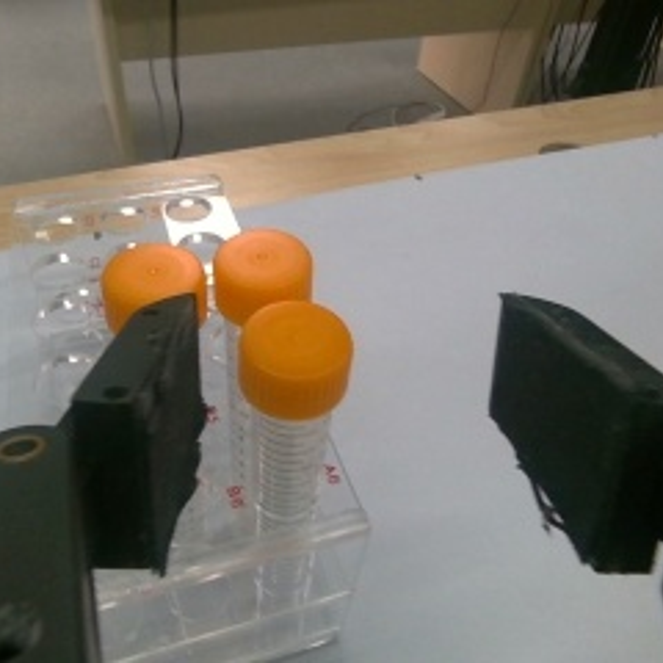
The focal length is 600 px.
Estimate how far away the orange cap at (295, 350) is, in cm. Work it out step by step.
Real size ≈ 2.1 cm
Endpoints: (295, 302), (295, 418)
Size in pixels = 418 - 302 = 116 px
Depth = focal length × real size / size in pixels = 600 × 2.1 / 116 = 10.9 cm
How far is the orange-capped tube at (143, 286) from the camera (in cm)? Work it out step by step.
Real size ≈ 2.0 cm
Endpoints: (102, 291), (204, 281)
Size in pixels = √((204 - 102)² + (291 - 281)²) = 102 px
Depth = focal length × real size / size in pixels = 600 × 2.0 / 102 = 11.8 cm
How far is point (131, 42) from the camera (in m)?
1.336
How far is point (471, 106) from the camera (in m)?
1.956
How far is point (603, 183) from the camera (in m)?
0.382
